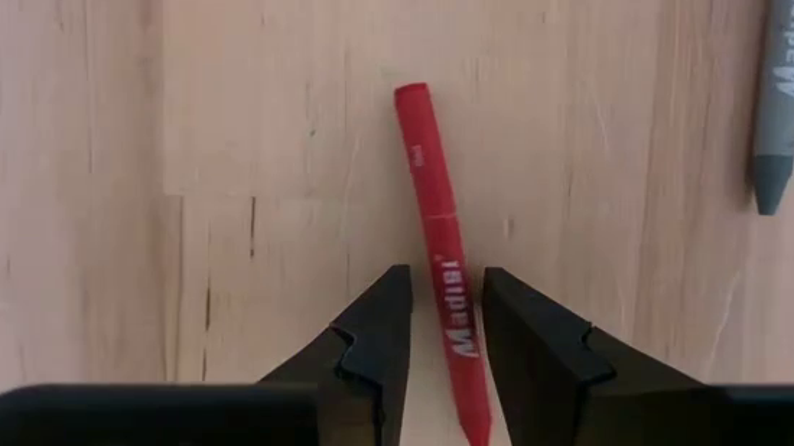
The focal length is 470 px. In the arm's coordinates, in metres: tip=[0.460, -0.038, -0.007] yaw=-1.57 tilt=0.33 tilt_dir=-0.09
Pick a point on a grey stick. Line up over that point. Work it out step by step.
Grey stick: at (784, 72)
Going straight down, the gripper lands at: (453, 285)
Gap right in the picture ≈ 0.069 m
Gap up in the picture ≈ 0.048 m
Picture right, in the arm's axes = (cos(yaw), sin(yaw)) = (cos(-1.57), sin(-1.57)) = (0.001, -1.000)
Picture up, in the arm's axes = (-sin(yaw), cos(yaw)) = (1.000, 0.001)
Move = gap right × picture right + gap up × picture up = 0.069 × (0.001, -1.000) + 0.048 × (1.000, 0.001) = (0.048, -0.069) m
Goal = tip + move = (0.460, -0.038) + (0.048, -0.069) = (0.508, -0.107) m
Length of the move = √(0.048² + (-0.069)²) = 0.084 m
Already lined up (within 0.02 m)? 0.084 ≥ 0.02, so no
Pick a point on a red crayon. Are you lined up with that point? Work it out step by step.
Red crayon: at (436, 244)
Going straight down, the gripper lands at: (453, 285)
Gap right in the picture ≈ -0.006 m
Gap up in the picture ≈ 0.011 m
Picture right, in the arm's axes = (cos(yaw), sin(yaw)) = (cos(-1.57), sin(-1.57)) = (0.001, -1.000)
Picture up, in the arm's axes = (-sin(yaw), cos(yaw)) = (1.000, 0.001)
Move = gap right × picture right + gap up × picture up = -0.006 × (0.001, -1.000) + 0.011 × (1.000, 0.001) = (0.011, 0.006) m
Goal = tip + move = (0.460, -0.038) + (0.011, 0.006) = (0.471, -0.032) m
Length of the move = √(0.011² + 0.006²) = 0.013 m
Lined up (within 0.02 m)? 0.013 < 0.02, so yes
